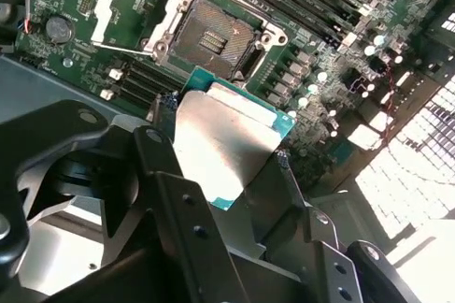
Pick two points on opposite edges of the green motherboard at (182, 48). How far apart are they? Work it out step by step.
True span ≈ 32.0 cm
Endpoints: (17, 48), (406, 48)
Span in pixels = 406 − 17 = 389 px
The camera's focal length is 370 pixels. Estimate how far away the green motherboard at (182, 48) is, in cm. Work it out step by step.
Depth = focal length × true span ÷ span in pixels = 370 × 32.0 ÷ 389 = 30.4 cm
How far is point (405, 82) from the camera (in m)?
0.301
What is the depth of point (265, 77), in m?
0.314
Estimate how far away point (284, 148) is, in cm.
35.3
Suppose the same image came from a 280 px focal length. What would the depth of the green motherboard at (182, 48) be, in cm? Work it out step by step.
Depth = focal length × true span ÷ span in pixels = 280 × 32.0 ÷ 389 = 23.0 cm
